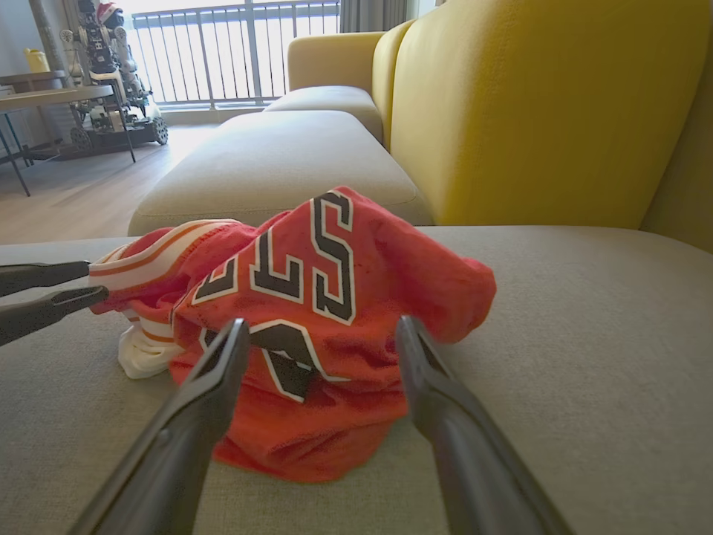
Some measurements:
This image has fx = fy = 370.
Query: Estimate the camera's range to pixel (285, 182). I need it in mm.
Result: Relative to the camera, pixel (285, 182) sits at a depth of 700 mm.
Query: Estimate the camera's range to the long sofa @ (583, 335). I need it in mm.
Result: Relative to the camera, the long sofa @ (583, 335) sits at a depth of 274 mm.
Query: Estimate the camera's range to the pale wood-plank floor @ (78, 194). I need it in mm.
Result: Relative to the camera, the pale wood-plank floor @ (78, 194) sits at a depth of 1794 mm.
Query: Estimate the camera's range to the slim table @ (34, 97). I need it in mm.
Result: Relative to the camera, the slim table @ (34, 97) sits at a depth of 1752 mm.
Query: Estimate the camera's range to the balcony railing @ (234, 44). I need it in mm.
Result: Relative to the camera, the balcony railing @ (234, 44) sits at a depth of 3583 mm.
Query: Estimate the camera's range to the mustard-yellow backrest @ (546, 111). I need it in mm.
Result: Relative to the camera, the mustard-yellow backrest @ (546, 111) sits at a depth of 567 mm.
